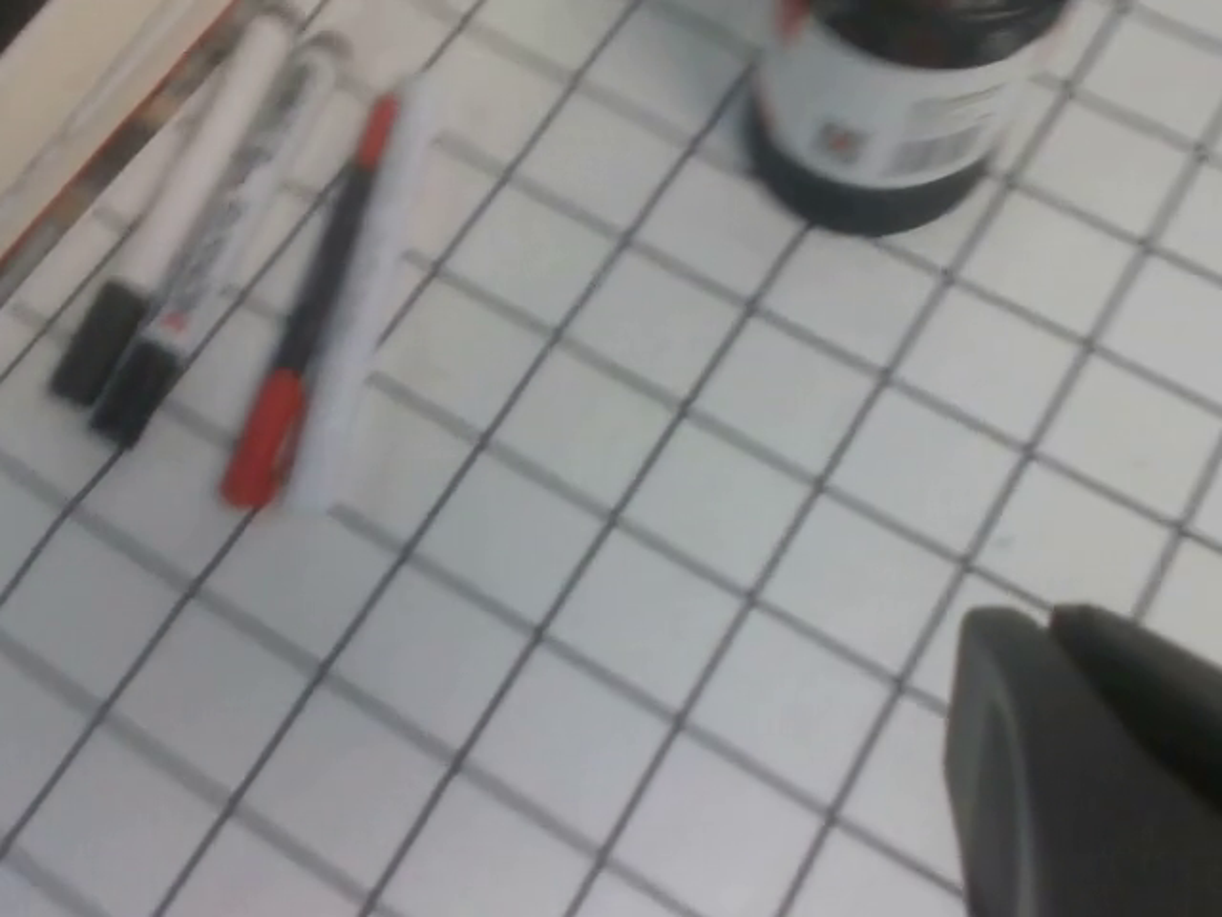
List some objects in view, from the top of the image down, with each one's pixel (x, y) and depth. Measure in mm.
cardboard box: [81, 73]; 374 mm
dark bottle: [869, 117]; 322 mm
white marker: [191, 302]; 366 mm
white marker: [121, 308]; 366 mm
white marker: [338, 381]; 360 mm
black and red marker: [254, 472]; 346 mm

